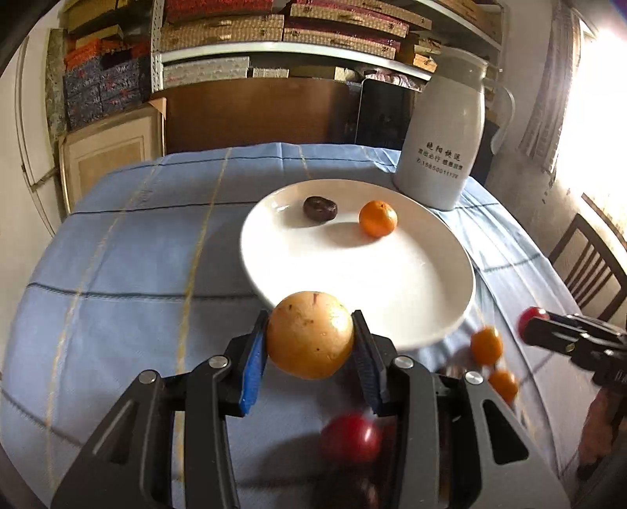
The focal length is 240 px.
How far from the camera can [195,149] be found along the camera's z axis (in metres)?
0.915

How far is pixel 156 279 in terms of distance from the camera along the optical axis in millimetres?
219

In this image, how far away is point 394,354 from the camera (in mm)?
84

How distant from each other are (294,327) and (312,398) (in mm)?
98

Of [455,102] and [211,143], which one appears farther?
[211,143]

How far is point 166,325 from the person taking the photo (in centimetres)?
18.5

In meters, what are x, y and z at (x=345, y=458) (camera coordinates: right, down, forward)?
(0.021, 0.118, 0.104)

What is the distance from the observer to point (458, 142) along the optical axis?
30.6 centimetres

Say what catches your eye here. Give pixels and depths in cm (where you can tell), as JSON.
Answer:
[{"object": "blue checked cloth", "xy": [137, 255], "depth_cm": 23.8}, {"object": "white plate", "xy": [364, 282], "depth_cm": 24.0}, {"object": "tall white jug", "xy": [443, 132], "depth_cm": 30.8}, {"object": "wooden chair", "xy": [591, 266]}, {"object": "large yellow-brown fruit", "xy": [310, 334], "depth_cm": 9.7}, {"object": "dark round fruit", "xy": [319, 209], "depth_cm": 29.0}]

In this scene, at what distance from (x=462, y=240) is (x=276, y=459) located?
373 mm

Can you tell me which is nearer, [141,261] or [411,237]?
[141,261]

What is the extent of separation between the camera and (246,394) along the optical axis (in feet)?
0.228

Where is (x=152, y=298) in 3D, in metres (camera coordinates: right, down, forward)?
(-0.158, 0.041, 0.202)

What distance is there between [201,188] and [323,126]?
0.850 meters

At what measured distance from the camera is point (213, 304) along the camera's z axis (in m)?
0.210

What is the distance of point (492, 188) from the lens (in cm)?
117.7

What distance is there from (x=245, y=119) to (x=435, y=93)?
85.3cm

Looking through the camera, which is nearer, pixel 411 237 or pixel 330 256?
pixel 330 256
